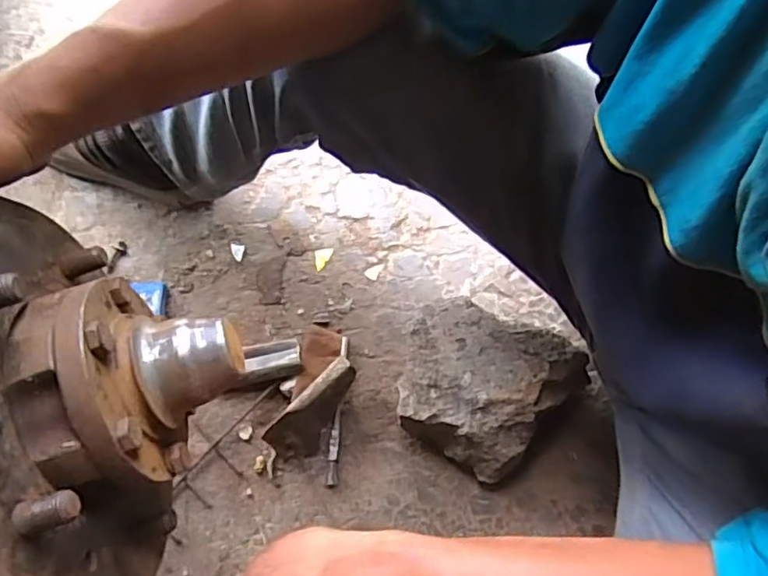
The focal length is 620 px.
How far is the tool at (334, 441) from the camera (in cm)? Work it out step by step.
Edges: (337, 406), (333, 488)
True span across the view ≈ 9.6 cm
Span in the image = √((337 − 333)² + (488 − 406)²) = 82 px
Distance from the camera = focal length × true span ÷ span in the image = 620 × 9.6 ÷ 82 = 72.6 cm
